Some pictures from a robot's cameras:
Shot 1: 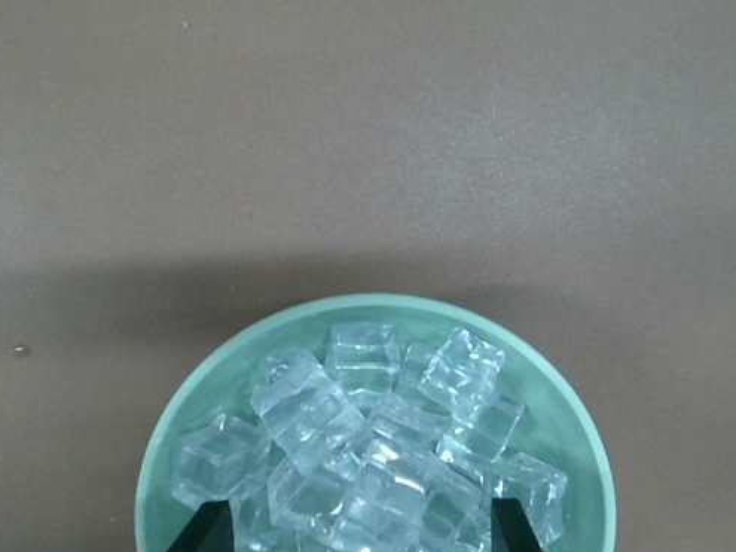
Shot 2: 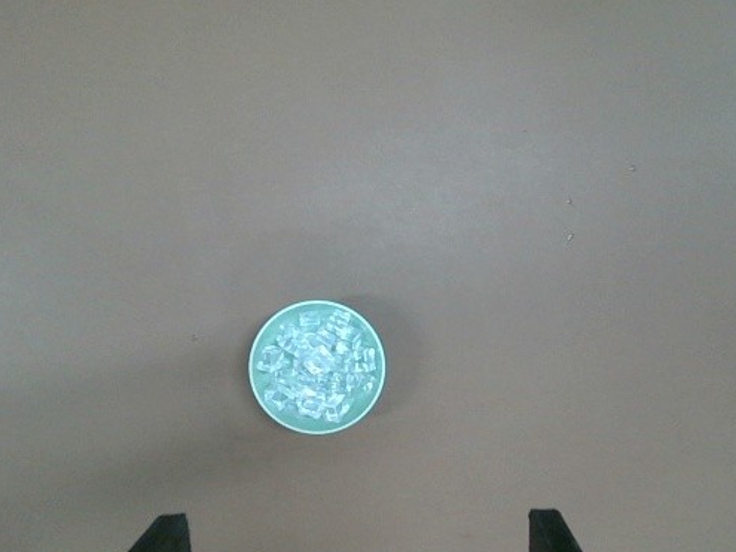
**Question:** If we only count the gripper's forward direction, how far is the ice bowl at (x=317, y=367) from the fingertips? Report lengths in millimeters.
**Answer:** around 416mm

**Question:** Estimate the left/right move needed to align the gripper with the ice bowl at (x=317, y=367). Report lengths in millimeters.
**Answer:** 67mm left

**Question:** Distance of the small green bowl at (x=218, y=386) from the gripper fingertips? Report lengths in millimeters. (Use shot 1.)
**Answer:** around 56mm

